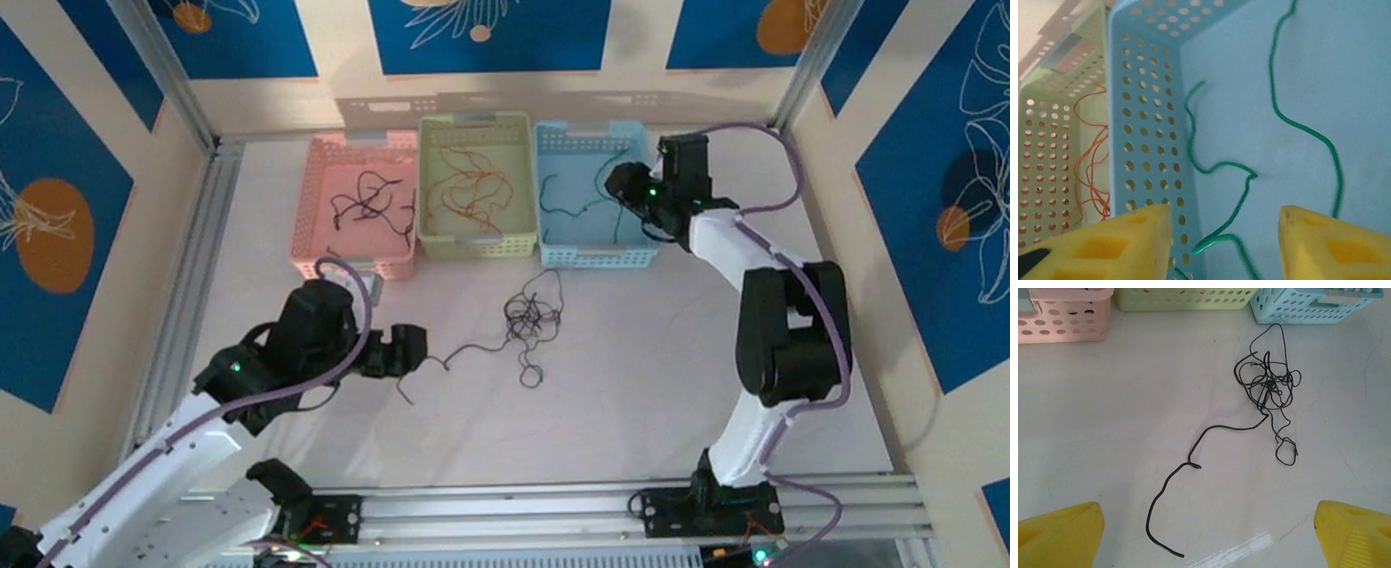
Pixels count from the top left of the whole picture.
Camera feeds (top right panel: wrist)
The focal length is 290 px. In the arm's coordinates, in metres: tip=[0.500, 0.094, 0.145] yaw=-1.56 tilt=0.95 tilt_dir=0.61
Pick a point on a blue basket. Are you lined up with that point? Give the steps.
Blue basket: at (1144, 121)
Going straight down, the gripper lands at: (1344, 208)
Gap right in the picture ≈ -0.140 m
Gap up in the picture ≈ 0.068 m
Picture right, in the arm's axes = (cos(yaw), sin(yaw)) = (cos(-1.56), sin(-1.56)) = (0.011, -1.000)
Picture up, in the arm's axes = (-sin(yaw), cos(yaw)) = (1.000, 0.011)
Move = gap right × picture right + gap up × picture up = -0.140 × (0.011, -1.000) + 0.068 × (1.000, 0.011) = (0.066, 0.141) m
Target = tip + move = (0.500, 0.094) + (0.066, 0.141) = (0.566, 0.235) m
Length of the move = √(0.066² + 0.141²) = 0.156 m
Lined up (within 0.02 m)? 0.156 ≥ 0.02, so no
